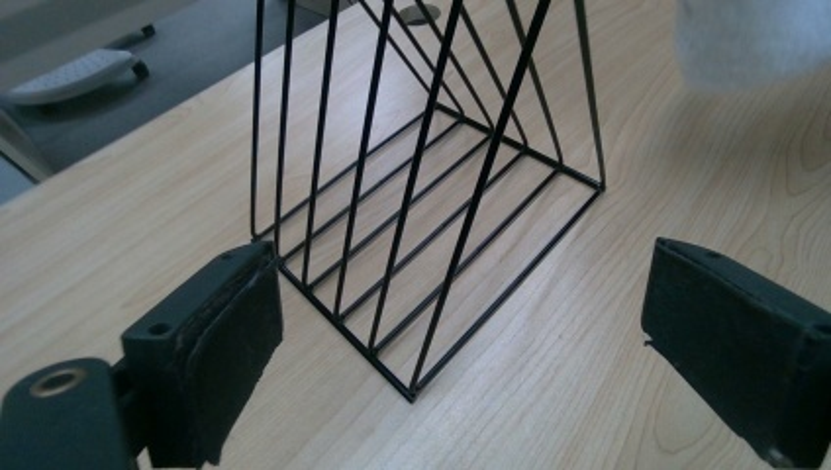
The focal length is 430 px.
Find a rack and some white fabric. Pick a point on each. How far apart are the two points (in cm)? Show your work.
Rack: at (416, 224), depth ≈ 29.6 cm
White fabric: at (751, 44), depth ≈ 25.0 cm
Offset in the image plane ≈ 22.4 cm
Depth offset = 29.6 - 25.0 = 4.6 cm
Straight-line distance = √(offset in the image plane² + depth offset²) = √(22.4² + 4.6²) = 22.9 cm
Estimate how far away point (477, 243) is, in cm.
28.1
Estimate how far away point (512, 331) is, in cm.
24.1
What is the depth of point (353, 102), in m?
0.388
